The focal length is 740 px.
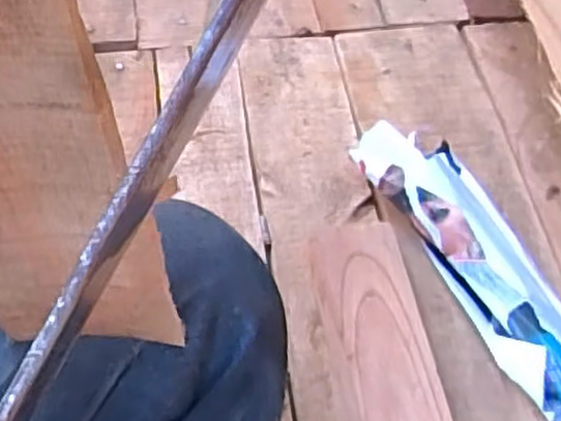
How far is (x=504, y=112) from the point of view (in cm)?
67.3

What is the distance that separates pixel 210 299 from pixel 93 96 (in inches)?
5.63

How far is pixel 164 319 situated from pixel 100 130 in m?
0.109

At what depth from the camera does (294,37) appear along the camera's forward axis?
0.683 metres

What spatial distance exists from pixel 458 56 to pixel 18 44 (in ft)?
1.901

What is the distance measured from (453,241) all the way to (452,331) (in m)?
0.067

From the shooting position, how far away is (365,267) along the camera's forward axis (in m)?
0.558

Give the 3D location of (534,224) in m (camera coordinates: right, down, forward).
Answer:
(0.198, 0.009, 0.625)

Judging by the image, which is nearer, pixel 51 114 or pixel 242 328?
pixel 51 114

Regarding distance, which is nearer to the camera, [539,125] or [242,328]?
[242,328]

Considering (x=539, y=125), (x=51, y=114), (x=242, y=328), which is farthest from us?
(x=539, y=125)

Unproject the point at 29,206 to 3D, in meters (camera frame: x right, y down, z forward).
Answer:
(-0.080, -0.001, 0.229)

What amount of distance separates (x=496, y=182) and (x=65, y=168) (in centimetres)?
48.7

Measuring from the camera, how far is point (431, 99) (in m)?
0.669

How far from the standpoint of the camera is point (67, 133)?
0.654ft

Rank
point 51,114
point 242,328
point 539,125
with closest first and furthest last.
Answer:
point 51,114, point 242,328, point 539,125

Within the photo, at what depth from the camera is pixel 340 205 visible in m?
0.611

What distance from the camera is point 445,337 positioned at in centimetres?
57.0

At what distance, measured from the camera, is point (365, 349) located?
523 millimetres

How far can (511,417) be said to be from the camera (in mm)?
550

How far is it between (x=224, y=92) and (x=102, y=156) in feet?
1.474

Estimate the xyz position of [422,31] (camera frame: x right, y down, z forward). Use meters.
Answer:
(0.131, -0.167, 0.699)

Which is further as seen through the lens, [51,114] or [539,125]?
[539,125]
